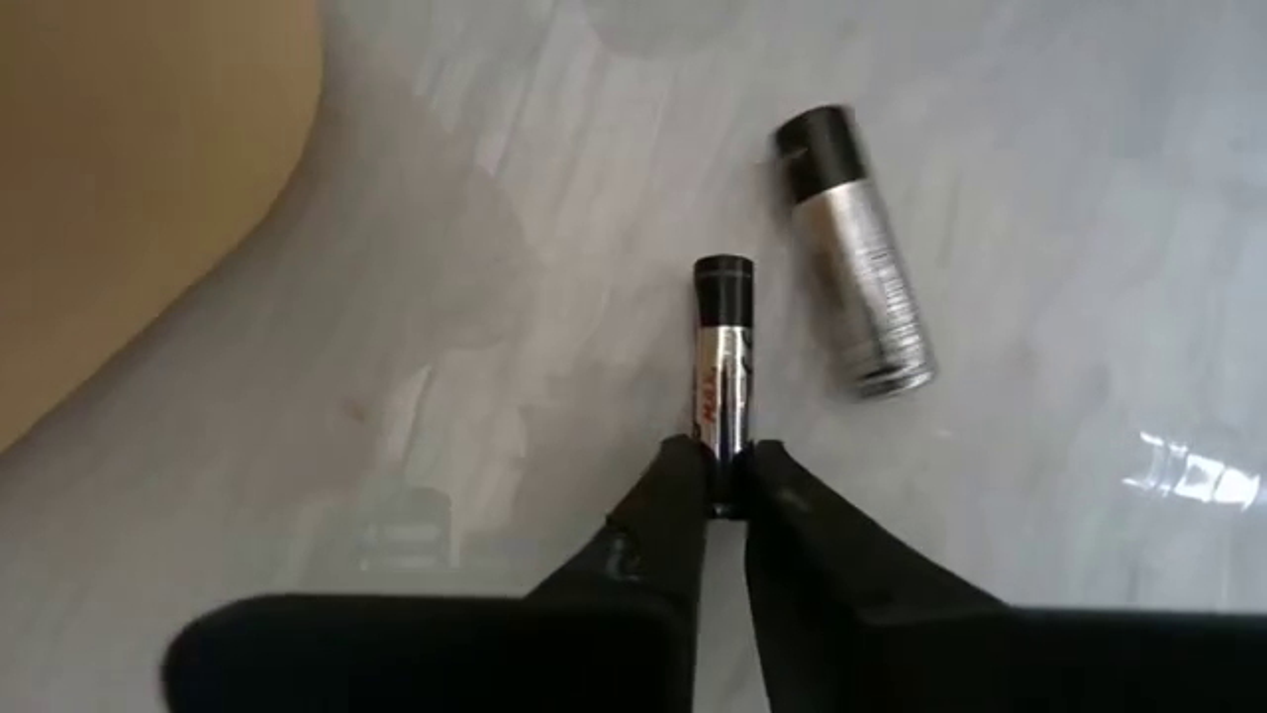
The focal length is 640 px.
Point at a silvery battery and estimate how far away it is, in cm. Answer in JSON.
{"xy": [838, 210], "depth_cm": 10.3}
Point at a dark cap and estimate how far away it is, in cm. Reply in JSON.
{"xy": [820, 157], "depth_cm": 10.4}
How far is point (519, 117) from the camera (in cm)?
11.2
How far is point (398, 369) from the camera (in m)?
0.108
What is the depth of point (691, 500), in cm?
8.1
